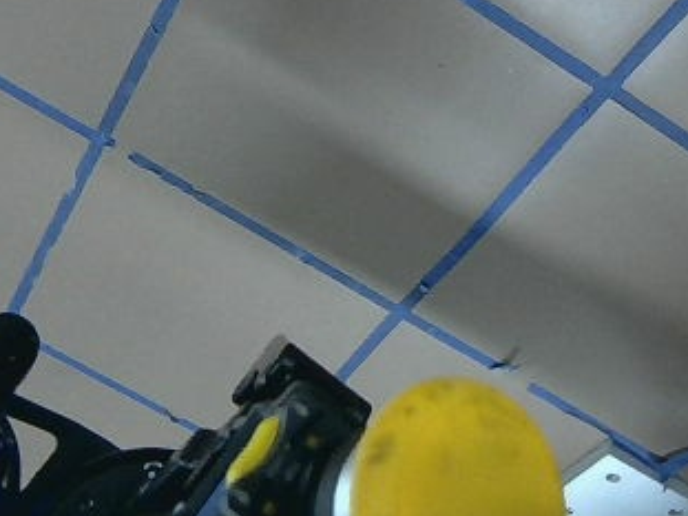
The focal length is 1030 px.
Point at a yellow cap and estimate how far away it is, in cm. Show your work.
Pixel: (456, 483)
Endpoints: (352, 514), (563, 514)
Size in pixels = 563 − 352 = 211 px
Actual size ≈ 3.7 cm
Distance from the camera = focal length × actual size / size in pixels = 1030 × 3.7 / 211 = 18.1 cm
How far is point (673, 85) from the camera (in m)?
0.589
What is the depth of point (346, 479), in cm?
18.6
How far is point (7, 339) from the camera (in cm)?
32.2
